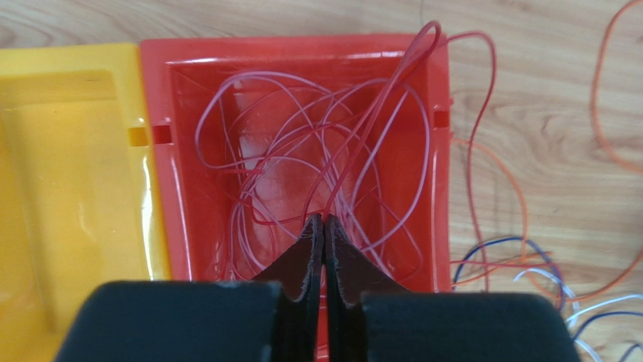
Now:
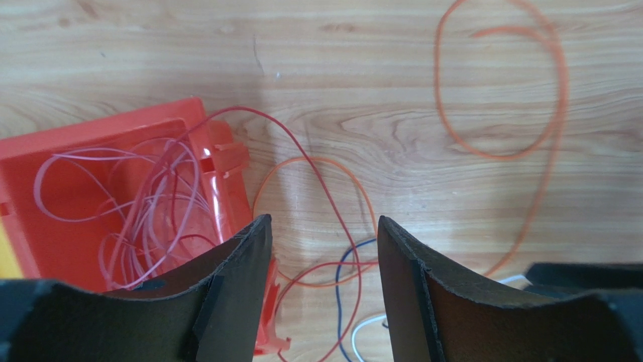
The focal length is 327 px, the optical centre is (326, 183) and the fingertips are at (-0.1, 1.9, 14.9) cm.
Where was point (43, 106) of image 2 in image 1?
[154, 25]
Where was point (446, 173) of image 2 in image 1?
[584, 179]
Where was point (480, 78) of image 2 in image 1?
[636, 85]
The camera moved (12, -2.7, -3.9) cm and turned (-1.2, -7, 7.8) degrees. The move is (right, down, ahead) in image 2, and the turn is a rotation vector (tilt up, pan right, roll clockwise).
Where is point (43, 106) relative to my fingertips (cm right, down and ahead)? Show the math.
Same point in image 1: (154, 25)
Lens distortion: small
With the camera's turn undone = (154, 25) rotated by (1.2, 7, -7.8) degrees = (182, 47)
Disparity in x = 182 - 43 = 139 px
Pixels from centre = 182 - 326 = -144 px
Depth = (focal length · move right - pixels from centre · move ahead) / disparity = (327 · 12 - (-144) · (-3.9)) / 139 = (3924 - 561.6) / 139 = 3362.4 / 139 = 24.2 cm
Right of the camera ≈ -21.2 cm
Down from the camera ≈ -5.8 cm
Offset = (right, down, depth) - fingertips = (-21.2, -5.8, 24.2) - (-0.1, 1.9, 14.9) = (-21.1, -7.7, 9.3) cm
Between the fingers? no
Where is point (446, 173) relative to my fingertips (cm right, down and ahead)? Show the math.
Same point in image 1: (584, 179)
Lens distortion: small
With the camera's turn undone = (584, 179) rotated by (1.2, 7, -7.8) degrees = (653, 129)
Disparity in x = 653 - 446 = 207 px
Pixels from centre = 653 - 326 = 327 px
Depth = (focal length · move right - pixels from centre · move ahead) / disparity = (327 · 12 - 327 · (-3.9)) / 207 = (3924 - (-1275.3)) / 207 = 5199.3 / 207 = 25.1 cm
Right of the camera = (x - centre x) · depth / focal length = (446 - 326) · 25.1 / 327 = 9.2 cm
Down from the camera = (y - centre y) · depth / focal length = (173 - 183) · 25.1 / 327 = -0.8 cm
Offset = (right, down, depth) - fingertips = (9.2, -0.8, 25.1) - (-0.1, 1.9, 14.9) = (9.3, -2.7, 10.2) cm
Between the fingers? no
